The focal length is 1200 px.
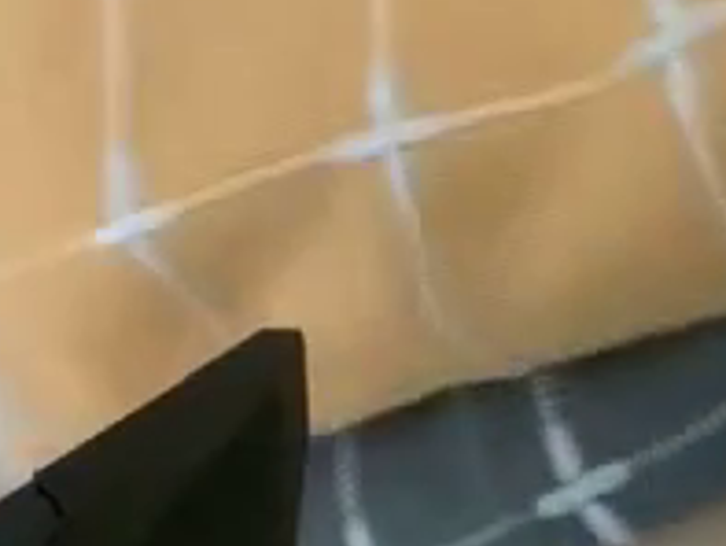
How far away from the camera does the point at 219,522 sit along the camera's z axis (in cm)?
7.7

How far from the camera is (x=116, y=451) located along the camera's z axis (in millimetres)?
77

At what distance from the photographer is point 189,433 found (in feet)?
0.265

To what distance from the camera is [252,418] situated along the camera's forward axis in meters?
0.083
